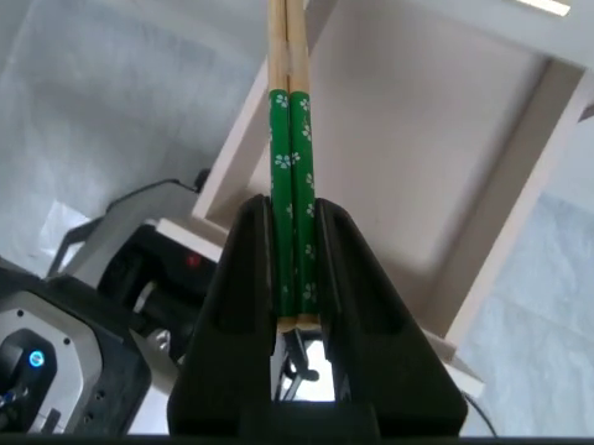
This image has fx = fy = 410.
Query: Going by depth from the camera, is the point at (4, 85) the nearer one relative to the point at (592, 116)? Yes or no?
Result: no
Query: What's the camera's distance to the point at (364, 145)? Roughly is fine. Use a full sentence.
Result: The point at (364, 145) is at a depth of 62 centimeters.
Query: Camera distance of the point at (217, 64)? Roughly is fine. Use a full sentence.
Result: From the lens, the point at (217, 64) is about 100 centimeters away.
Query: how far is it the point at (232, 89) to the point at (499, 234)
Roughly is fine. Use a full sentence.
Result: As the crow flies, the point at (232, 89) to the point at (499, 234) is 74 centimeters.
Query: In this picture, how far from the camera is the point at (232, 89)? Roughly is fine. Use a full sentence.
Result: The point at (232, 89) lies at roughly 99 centimeters from the camera.
Query: Say how much deeper the point at (160, 66) sits than the point at (499, 234). Roughly is fine. Use a full sentence.
Result: Depth-wise, the point at (160, 66) exceeds the point at (499, 234) by 54 centimeters.
Query: distance from the point at (364, 145) to the point at (592, 116)? Roughly is fine. Use a full sentence.
Result: A straight line from the point at (364, 145) to the point at (592, 116) would be 27 centimeters long.
